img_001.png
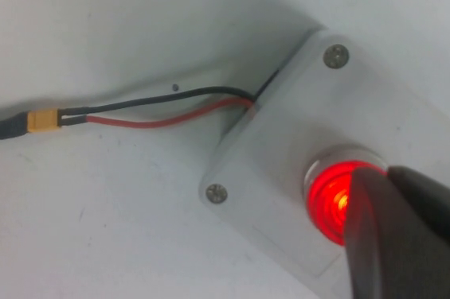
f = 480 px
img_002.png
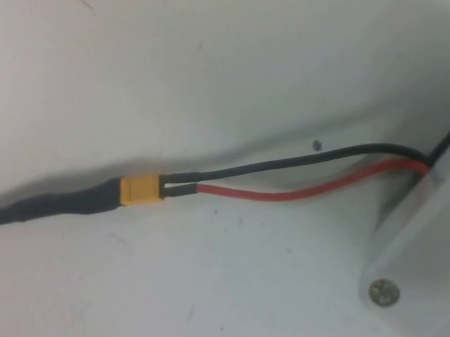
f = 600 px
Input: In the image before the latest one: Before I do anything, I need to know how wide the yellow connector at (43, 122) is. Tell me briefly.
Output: Roughly 0.015 m.
